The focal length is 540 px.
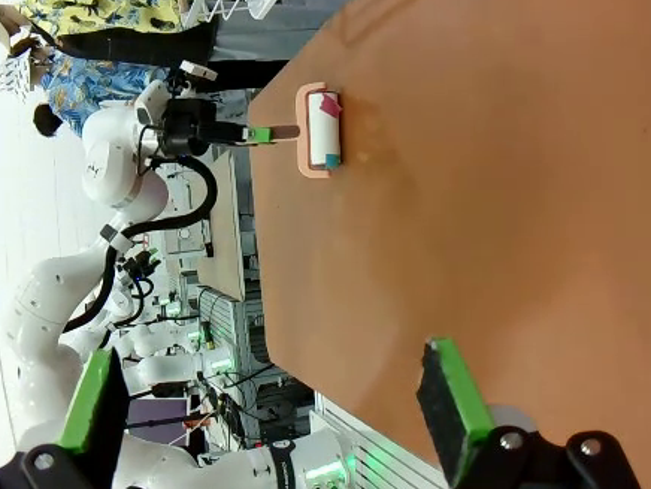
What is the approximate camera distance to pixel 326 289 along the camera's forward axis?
0.928 meters

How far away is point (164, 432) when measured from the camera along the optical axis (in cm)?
288.6

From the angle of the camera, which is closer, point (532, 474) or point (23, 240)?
point (532, 474)

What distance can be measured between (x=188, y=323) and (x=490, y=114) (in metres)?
2.953

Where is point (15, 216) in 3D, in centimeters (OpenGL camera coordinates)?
(-221.0, 19.0, -342.6)

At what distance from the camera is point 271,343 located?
4.347ft

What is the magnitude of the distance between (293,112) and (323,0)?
199.9 centimetres

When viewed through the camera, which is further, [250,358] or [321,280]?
[250,358]

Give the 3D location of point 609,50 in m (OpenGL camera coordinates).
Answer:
(0.211, 0.138, -0.341)

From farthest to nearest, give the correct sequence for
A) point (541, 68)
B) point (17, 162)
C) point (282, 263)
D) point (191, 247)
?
point (17, 162) → point (191, 247) → point (282, 263) → point (541, 68)

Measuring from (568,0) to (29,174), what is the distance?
3899 mm

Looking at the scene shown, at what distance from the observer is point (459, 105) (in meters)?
0.528

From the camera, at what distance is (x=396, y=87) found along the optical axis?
2.115 ft

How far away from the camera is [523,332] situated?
0.469 meters

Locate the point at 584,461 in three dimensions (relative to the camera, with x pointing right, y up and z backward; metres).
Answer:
(0.050, -0.041, -0.090)

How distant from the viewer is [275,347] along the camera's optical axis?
50.82 inches

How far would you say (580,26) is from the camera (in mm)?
364

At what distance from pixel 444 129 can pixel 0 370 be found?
3.839m

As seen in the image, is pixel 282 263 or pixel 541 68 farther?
pixel 282 263

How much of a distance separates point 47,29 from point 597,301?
1.758 metres

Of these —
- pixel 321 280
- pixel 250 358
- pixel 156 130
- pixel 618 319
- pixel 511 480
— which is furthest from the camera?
pixel 250 358

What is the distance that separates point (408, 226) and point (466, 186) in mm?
133

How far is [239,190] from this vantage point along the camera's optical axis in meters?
2.301
